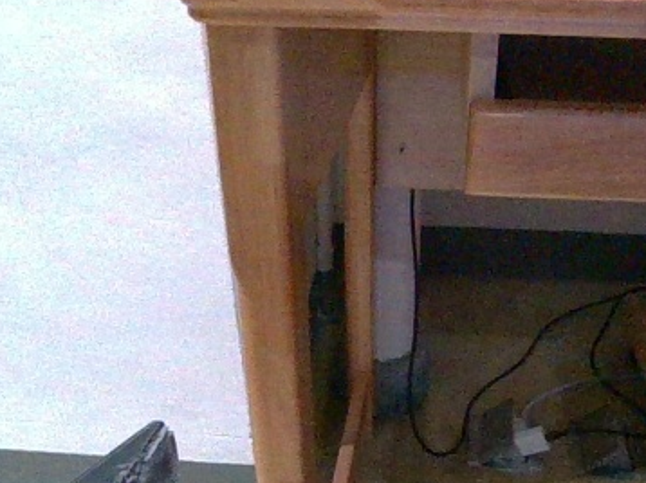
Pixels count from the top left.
Give the along-axis distance from the fingertip plane to the desk leg @ (x=291, y=87).
314 mm
So is the desk leg @ (x=291, y=87) left of the fingers, or right of them?
left
